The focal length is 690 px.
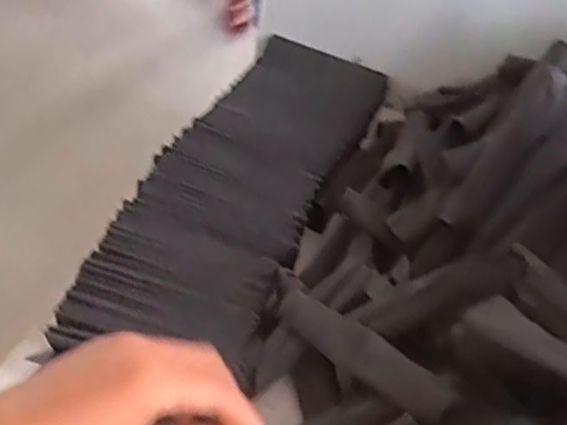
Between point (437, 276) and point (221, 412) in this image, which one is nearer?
point (221, 412)

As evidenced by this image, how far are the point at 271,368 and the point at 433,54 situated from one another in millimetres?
448

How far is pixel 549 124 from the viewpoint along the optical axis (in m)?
0.55

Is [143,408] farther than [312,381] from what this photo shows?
No

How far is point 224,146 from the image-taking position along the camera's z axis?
2.307 ft

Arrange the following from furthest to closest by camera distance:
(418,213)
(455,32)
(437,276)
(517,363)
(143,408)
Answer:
(455,32) → (418,213) → (437,276) → (517,363) → (143,408)

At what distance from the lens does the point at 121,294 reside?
0.56 m

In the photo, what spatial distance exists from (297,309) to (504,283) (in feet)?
0.51

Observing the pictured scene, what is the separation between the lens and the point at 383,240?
0.64 meters

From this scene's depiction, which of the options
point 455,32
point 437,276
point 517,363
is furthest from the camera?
point 455,32

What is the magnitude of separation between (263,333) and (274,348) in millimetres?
20

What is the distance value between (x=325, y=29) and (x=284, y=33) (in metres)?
0.05

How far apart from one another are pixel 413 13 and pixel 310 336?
441 millimetres

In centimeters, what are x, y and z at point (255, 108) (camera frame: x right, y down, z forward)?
(-3.1, -11.3, 74.5)

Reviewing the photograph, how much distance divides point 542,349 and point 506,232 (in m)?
0.13

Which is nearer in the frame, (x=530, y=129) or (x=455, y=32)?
(x=530, y=129)

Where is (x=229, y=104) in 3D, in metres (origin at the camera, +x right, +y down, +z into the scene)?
(-0.060, -0.120, 0.763)

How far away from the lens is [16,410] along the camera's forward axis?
30.9 cm

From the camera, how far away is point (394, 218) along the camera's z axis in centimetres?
64.4

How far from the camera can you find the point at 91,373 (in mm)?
313

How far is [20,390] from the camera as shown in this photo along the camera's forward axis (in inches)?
12.57

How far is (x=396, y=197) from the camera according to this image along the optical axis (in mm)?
672

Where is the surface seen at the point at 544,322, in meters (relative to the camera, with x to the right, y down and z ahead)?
(0.186, 0.078, 0.499)
